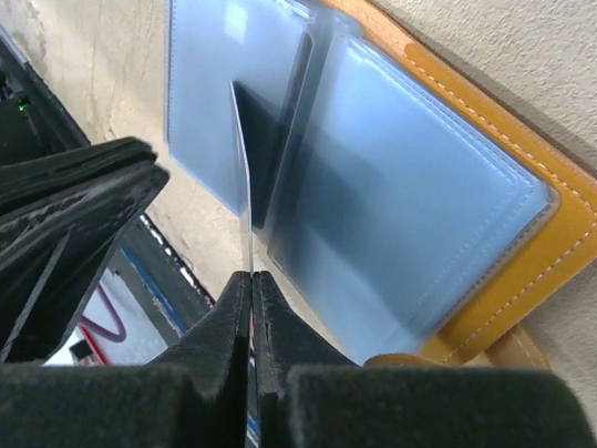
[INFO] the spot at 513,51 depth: 10 centimeters
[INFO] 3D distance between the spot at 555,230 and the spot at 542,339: 4 centimeters
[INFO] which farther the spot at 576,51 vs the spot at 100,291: the spot at 100,291
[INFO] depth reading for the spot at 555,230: 10 centimeters
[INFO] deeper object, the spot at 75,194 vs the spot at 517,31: the spot at 75,194
